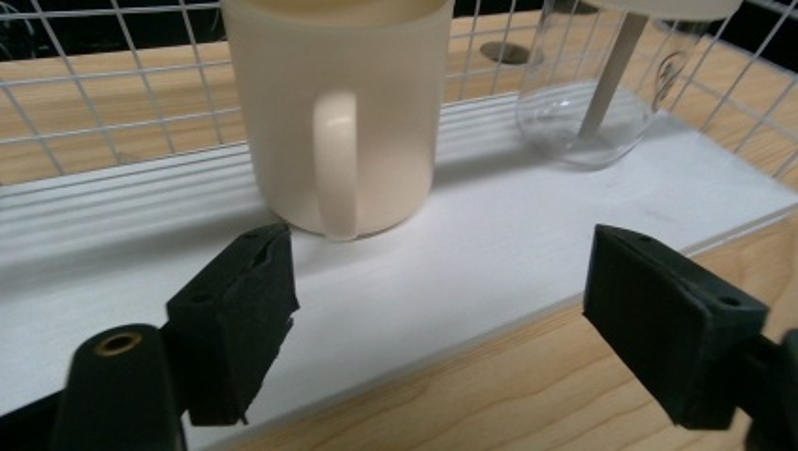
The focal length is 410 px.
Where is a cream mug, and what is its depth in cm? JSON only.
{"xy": [335, 104], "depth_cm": 11.6}
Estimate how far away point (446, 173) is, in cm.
21.9
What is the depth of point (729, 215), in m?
0.21
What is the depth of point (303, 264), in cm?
17.3
